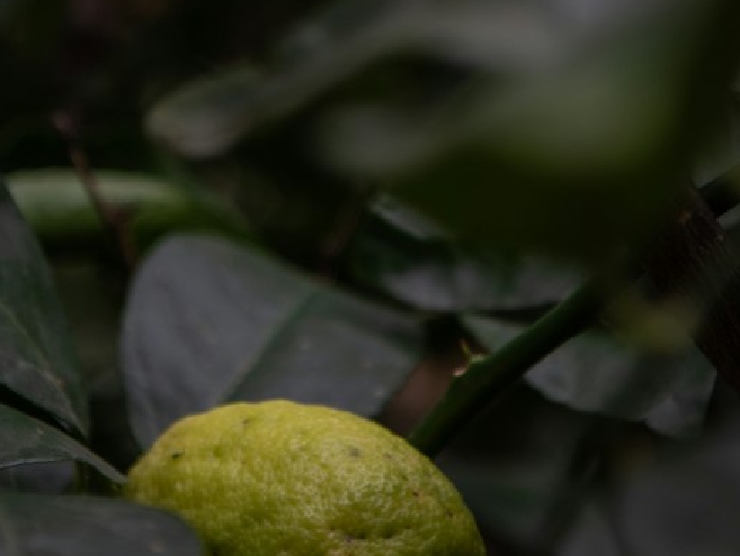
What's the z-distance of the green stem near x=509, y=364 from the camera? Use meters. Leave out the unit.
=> 0.308
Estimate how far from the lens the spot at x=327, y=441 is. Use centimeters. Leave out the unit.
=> 30.3
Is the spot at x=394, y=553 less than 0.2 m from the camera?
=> No
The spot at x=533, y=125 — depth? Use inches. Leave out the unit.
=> 7.6
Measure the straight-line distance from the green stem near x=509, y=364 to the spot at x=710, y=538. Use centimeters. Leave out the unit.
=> 10.3
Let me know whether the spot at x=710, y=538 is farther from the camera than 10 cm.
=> Yes
